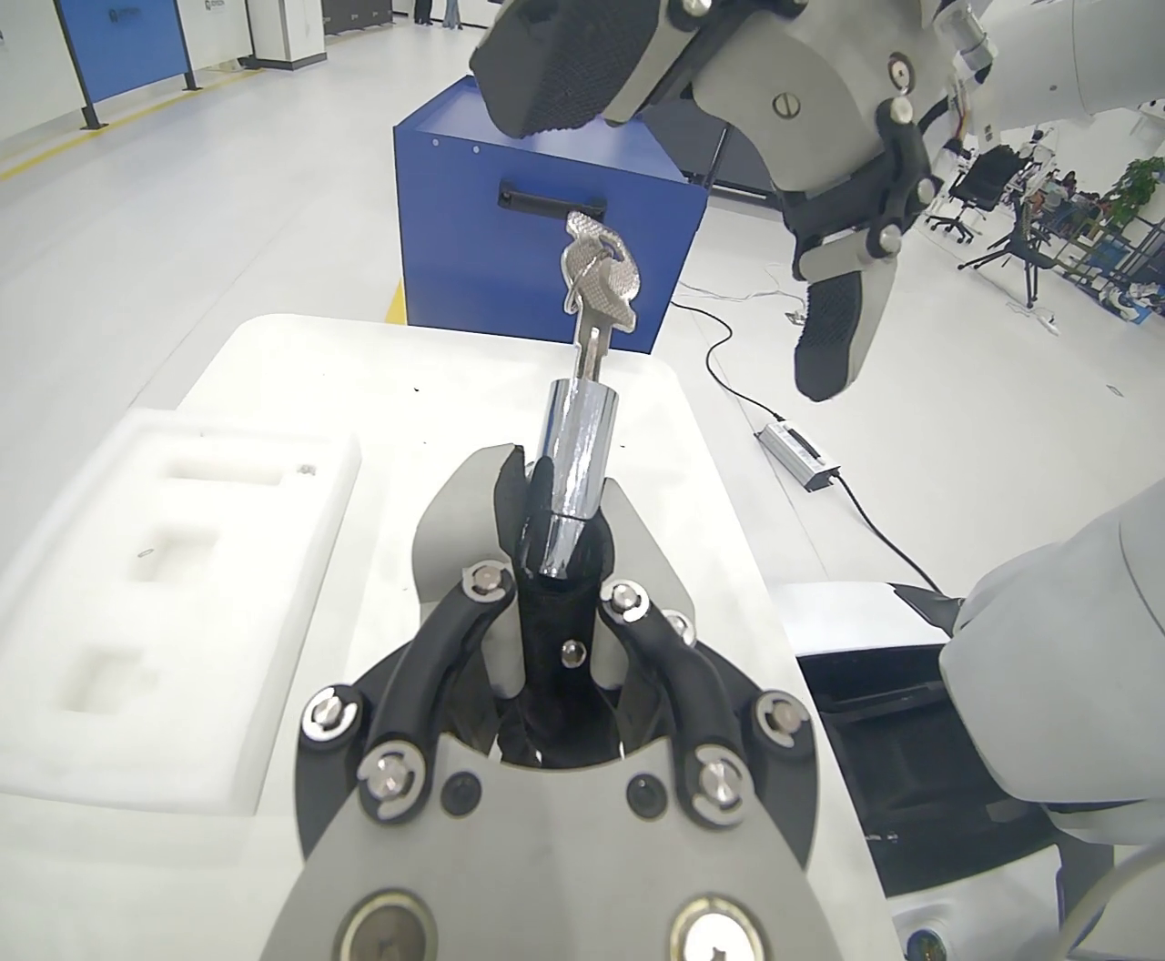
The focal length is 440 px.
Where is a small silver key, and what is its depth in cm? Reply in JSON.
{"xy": [601, 275], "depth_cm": 12.2}
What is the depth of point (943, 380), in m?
2.219
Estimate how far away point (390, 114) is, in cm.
369.8
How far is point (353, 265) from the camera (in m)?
1.874
